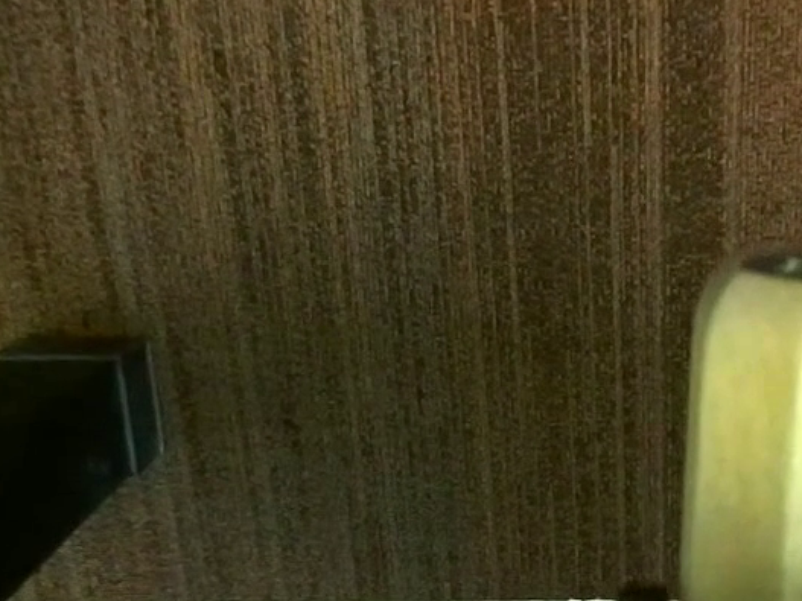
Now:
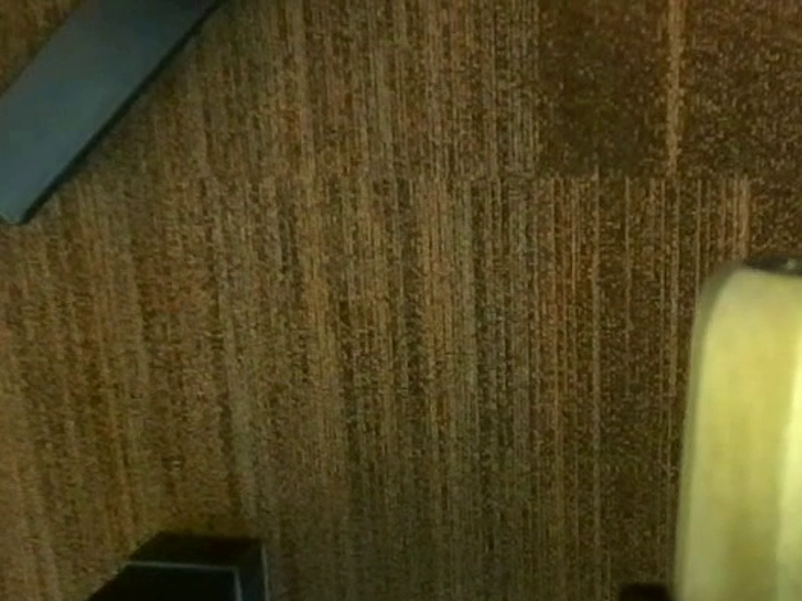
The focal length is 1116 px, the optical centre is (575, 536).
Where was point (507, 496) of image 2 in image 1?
[415, 271]
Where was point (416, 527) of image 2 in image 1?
[317, 312]
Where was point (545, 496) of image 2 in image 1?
[457, 269]
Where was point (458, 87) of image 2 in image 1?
out of view
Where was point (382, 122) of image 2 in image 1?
out of view
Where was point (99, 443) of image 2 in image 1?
out of view
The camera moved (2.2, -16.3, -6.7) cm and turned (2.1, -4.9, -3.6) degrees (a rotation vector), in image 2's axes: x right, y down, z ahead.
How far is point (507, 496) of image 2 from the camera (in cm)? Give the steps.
Match in image 1: (415, 271)
Lens distortion: small
With the camera's turn undone = (415, 271) rotated by (-2.1, 4.9, 3.6) degrees = (528, 309)
Parallax in y = 309 - 496 = -187 px
Pixels from centre = 309 - 536 = -227 px
Depth = (focal length * move down - pixels from centre * move ahead) / parallax = (1116 * (-16.3) - (-227) * (-6.7)) / (-187) = (-18190.8 - 1520.9) / (-187) = -19711.7 / (-187) = 105.4 cm
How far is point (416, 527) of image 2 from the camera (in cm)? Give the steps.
Match in image 1: (317, 312)
Lens distortion: small
With the camera's turn undone = (317, 312) rotated by (-2.1, 4.9, 3.6) degrees = (430, 345)
Parallax in y = 345 - 527 = -182 px
Pixels from centre = 345 - 536 = -191 px
Depth = (focal length * move down - pixels from centre * move ahead) / parallax = (1116 * (-16.3) - (-191) * (-6.7)) / (-182) = (-18190.8 - 1279.7) / (-182) = -19470.5 / (-182) = 107.0 cm
